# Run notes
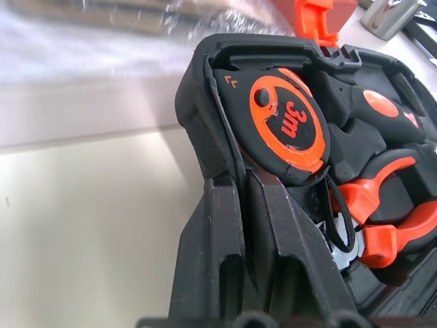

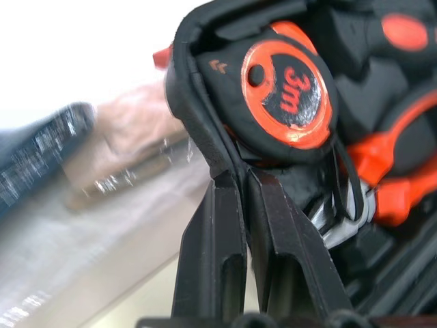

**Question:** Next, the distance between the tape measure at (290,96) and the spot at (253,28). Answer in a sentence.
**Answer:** It's about 3.0cm.

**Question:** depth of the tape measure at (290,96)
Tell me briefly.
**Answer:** Looks like 10.2cm.

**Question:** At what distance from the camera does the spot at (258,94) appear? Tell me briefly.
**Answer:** Maybe 9.6cm.

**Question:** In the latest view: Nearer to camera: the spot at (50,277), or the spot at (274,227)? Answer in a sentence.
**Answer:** Pretty sure it's the spot at (274,227).

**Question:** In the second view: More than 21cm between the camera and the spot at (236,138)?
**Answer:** no

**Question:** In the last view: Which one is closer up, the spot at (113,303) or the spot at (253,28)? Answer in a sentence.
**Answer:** It's the spot at (253,28).

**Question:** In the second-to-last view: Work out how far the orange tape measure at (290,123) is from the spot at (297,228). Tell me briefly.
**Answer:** Approximately 6.3cm.

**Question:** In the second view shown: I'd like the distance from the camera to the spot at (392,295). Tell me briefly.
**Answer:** Estimated at 11.9cm.

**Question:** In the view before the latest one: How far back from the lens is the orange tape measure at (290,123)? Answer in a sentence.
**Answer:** It's about 11.7cm away.

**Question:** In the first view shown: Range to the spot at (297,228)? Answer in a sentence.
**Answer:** It's about 6.5cm away.

